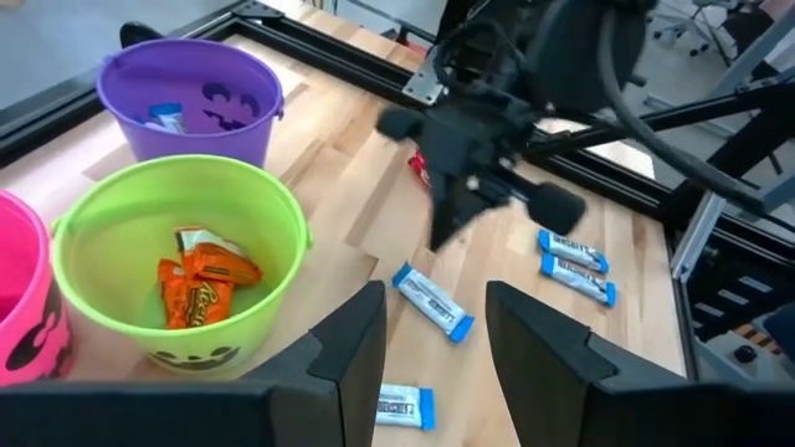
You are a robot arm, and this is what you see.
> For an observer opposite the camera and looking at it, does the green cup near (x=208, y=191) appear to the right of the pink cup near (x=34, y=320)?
No
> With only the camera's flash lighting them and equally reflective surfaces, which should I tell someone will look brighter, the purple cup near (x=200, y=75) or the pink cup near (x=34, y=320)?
The pink cup
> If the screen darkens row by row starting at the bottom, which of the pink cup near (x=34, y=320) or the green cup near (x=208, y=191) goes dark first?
The pink cup
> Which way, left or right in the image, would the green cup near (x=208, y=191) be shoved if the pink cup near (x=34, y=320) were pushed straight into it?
Right
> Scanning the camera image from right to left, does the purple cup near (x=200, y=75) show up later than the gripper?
Yes
